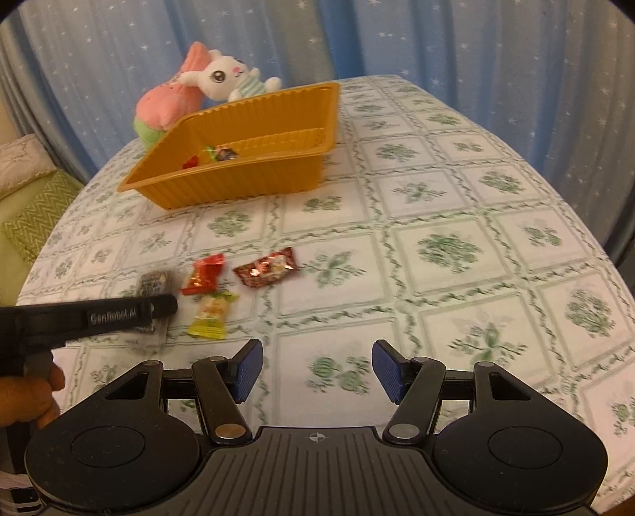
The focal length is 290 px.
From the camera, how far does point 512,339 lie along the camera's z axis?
0.539 feet

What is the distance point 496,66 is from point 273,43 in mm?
622

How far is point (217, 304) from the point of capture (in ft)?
0.721

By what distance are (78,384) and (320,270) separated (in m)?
0.256

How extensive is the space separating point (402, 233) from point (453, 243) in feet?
0.146

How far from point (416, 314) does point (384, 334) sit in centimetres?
2.7

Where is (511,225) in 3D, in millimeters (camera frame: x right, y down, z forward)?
(179, -45, 228)

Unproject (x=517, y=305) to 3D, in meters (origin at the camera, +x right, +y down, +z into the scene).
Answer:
(0.146, 0.022, 0.179)

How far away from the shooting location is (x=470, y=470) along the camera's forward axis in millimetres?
41

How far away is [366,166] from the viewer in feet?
1.070

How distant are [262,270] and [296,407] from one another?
10.9 centimetres

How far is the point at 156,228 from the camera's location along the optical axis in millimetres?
332

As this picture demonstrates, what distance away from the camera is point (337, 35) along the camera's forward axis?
0.595 metres

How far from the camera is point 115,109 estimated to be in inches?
32.55

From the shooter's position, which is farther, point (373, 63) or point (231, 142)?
point (373, 63)

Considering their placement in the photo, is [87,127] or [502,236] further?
[87,127]

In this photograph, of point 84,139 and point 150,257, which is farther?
point 84,139

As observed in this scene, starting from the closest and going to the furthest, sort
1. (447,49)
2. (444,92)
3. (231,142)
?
(231,142) → (447,49) → (444,92)

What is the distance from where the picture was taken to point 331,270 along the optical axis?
9.21 inches

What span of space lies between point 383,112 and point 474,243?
1.025ft

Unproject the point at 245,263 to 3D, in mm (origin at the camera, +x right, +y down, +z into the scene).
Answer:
(-63, -10, 258)

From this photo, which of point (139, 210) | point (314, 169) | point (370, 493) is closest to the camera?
point (370, 493)

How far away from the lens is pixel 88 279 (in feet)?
0.976
